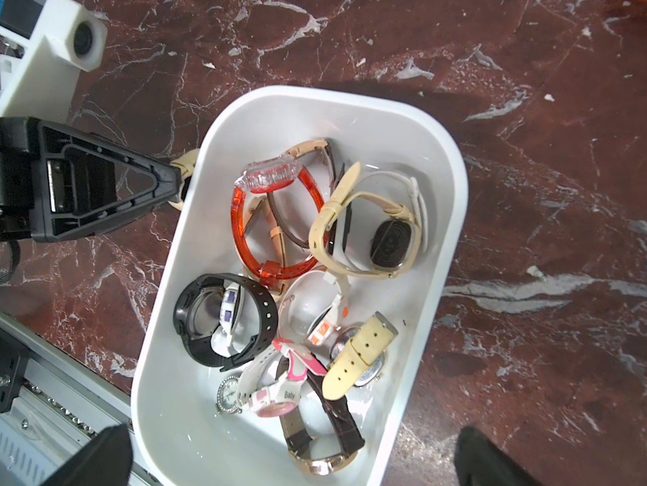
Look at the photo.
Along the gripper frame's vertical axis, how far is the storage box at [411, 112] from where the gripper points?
2.8 inches up
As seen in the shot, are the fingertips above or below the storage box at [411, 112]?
below
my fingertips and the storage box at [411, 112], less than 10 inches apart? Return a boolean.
true
